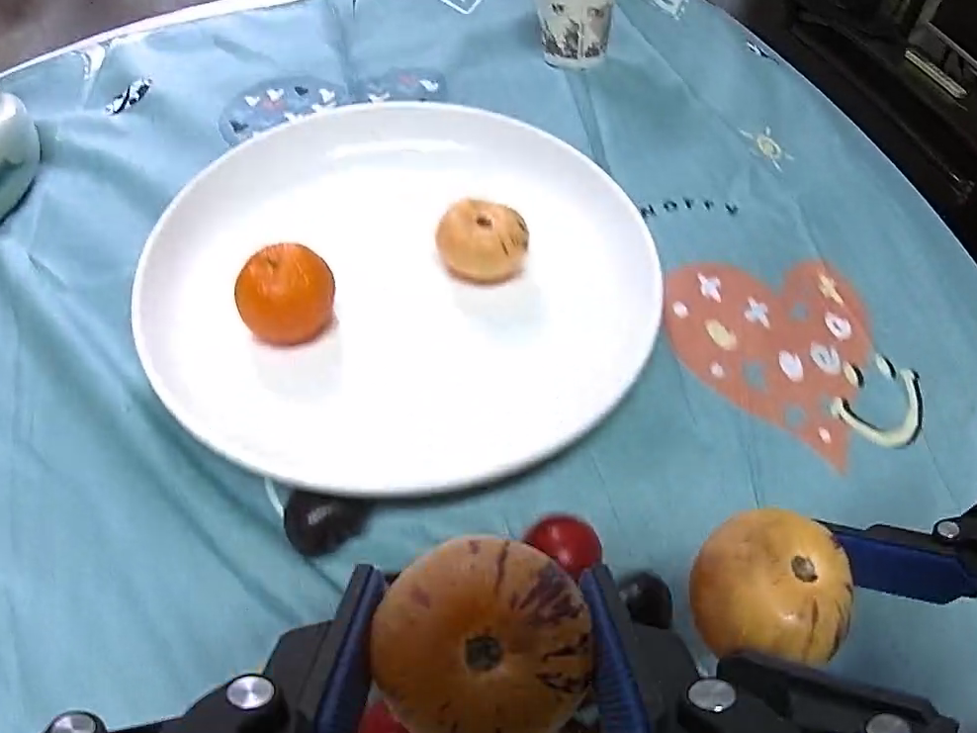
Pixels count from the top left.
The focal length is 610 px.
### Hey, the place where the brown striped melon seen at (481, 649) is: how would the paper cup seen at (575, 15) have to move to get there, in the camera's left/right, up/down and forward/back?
Left 74 mm / down 353 mm / back 298 mm

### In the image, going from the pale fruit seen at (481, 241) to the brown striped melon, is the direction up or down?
Down

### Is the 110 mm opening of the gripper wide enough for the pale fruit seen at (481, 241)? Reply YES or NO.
YES

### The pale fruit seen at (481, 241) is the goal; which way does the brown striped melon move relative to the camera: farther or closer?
Farther

